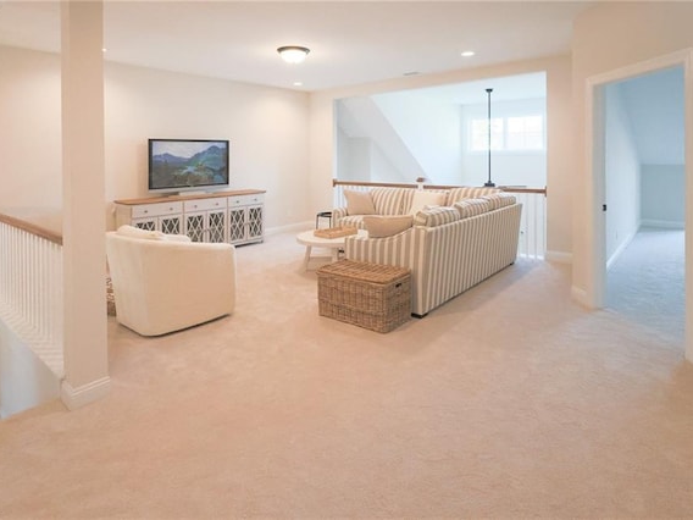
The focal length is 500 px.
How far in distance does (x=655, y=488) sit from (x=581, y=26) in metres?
3.90

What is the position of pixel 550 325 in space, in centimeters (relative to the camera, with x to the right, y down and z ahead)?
(164, 52, 401)

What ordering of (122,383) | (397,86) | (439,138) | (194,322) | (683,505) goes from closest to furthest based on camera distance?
(683,505)
(122,383)
(194,322)
(397,86)
(439,138)

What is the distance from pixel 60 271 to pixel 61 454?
1326mm

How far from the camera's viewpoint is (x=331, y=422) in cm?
255

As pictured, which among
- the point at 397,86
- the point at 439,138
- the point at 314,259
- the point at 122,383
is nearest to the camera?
the point at 122,383

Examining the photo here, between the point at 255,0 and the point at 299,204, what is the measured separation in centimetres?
530

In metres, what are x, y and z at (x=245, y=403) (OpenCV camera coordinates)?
(-0.56, 0.80, 2.76)

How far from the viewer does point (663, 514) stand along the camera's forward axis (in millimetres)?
1872

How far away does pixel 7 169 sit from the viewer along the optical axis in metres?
5.33

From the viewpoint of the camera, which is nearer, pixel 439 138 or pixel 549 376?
pixel 549 376

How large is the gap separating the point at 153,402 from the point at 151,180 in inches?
180

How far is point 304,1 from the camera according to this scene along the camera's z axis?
4022 millimetres

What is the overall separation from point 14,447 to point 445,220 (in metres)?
3.46

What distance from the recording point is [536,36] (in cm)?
522

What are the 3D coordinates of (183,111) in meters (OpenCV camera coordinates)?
(-2.32, -2.11, 7.09)

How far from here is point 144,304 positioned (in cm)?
370

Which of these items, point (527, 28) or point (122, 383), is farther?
point (527, 28)

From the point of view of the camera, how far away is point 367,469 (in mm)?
2170

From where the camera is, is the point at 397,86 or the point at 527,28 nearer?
the point at 527,28

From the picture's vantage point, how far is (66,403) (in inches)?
109

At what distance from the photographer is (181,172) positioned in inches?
276

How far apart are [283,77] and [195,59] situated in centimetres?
165
